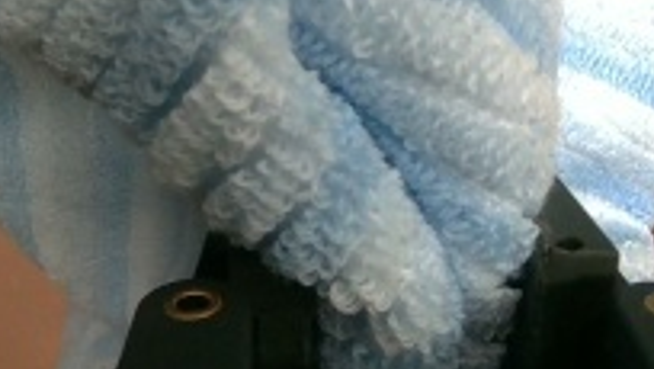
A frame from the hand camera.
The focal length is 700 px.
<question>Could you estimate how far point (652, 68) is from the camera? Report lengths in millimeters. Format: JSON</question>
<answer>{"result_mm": 122}</answer>
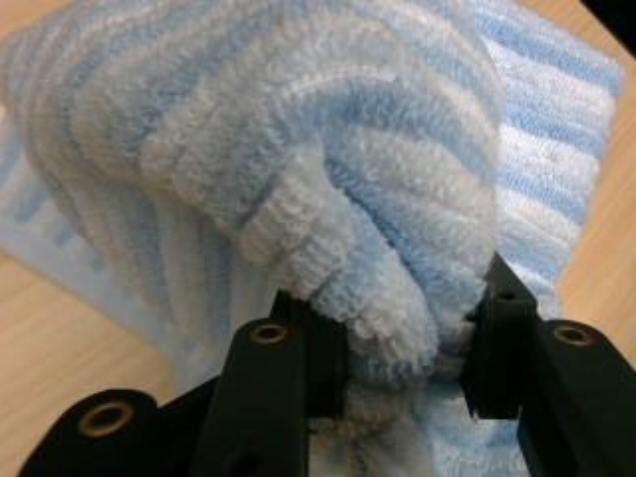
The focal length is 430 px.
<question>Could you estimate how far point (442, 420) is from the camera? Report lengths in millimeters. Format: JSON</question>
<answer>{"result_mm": 85}</answer>
